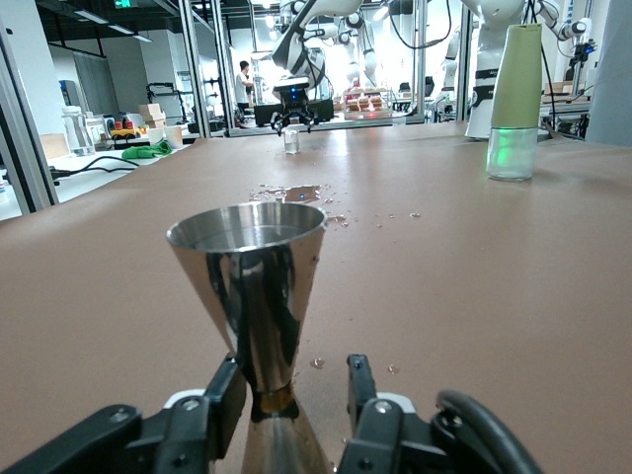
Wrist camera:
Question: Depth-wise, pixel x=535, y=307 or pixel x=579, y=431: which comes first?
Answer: pixel x=579, y=431

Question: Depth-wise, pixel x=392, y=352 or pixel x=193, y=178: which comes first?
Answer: pixel x=392, y=352

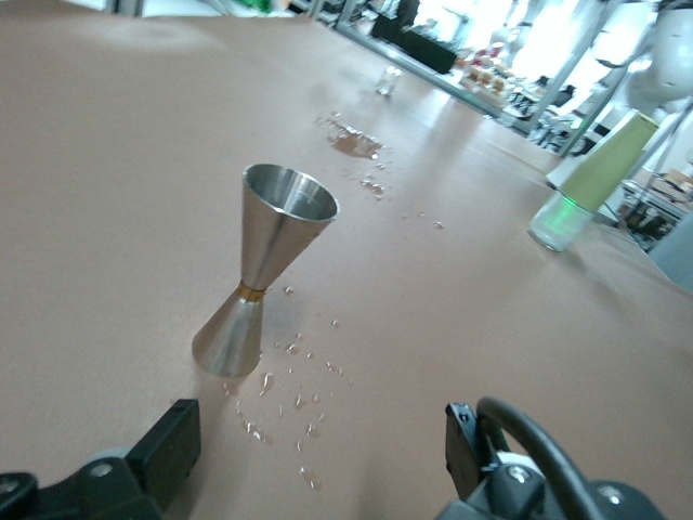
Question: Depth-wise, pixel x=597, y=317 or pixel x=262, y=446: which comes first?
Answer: pixel x=262, y=446

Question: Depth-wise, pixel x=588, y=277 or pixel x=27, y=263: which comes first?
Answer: pixel x=27, y=263

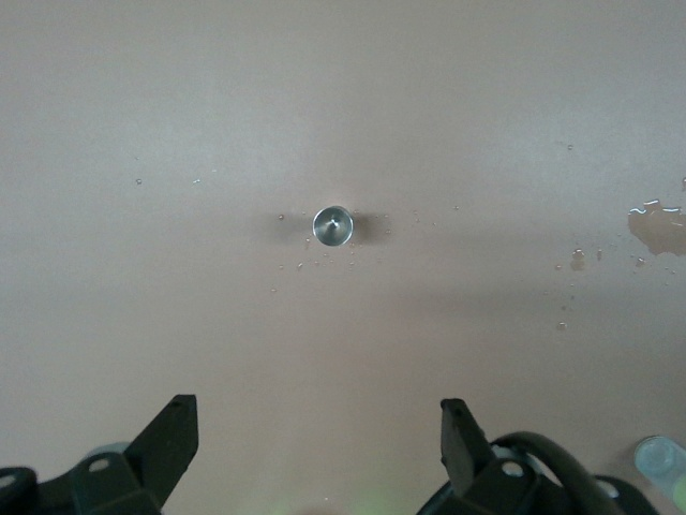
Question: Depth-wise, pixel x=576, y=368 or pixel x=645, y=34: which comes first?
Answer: pixel x=645, y=34

